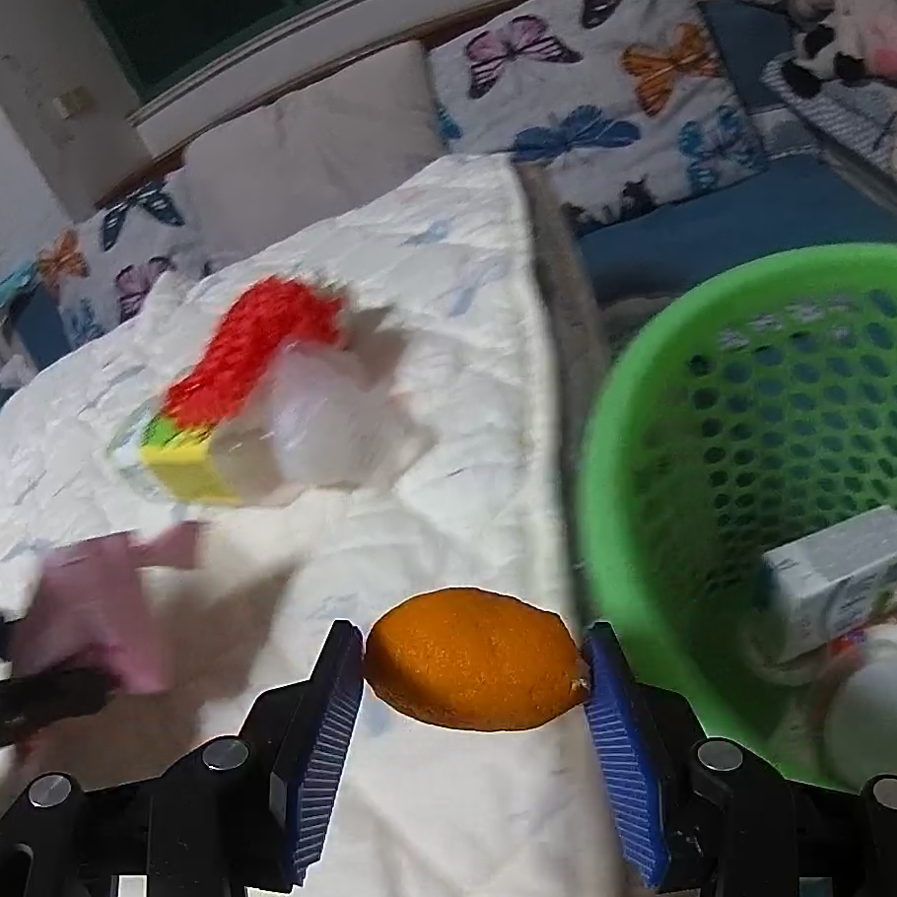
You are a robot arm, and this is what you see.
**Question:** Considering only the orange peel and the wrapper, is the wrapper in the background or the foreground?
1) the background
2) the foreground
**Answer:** 1

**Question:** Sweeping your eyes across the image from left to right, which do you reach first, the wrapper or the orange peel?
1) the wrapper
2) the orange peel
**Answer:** 1

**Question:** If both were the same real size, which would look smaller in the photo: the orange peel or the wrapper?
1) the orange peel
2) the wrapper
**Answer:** 2

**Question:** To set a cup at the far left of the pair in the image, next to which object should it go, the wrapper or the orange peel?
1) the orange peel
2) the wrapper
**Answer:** 2

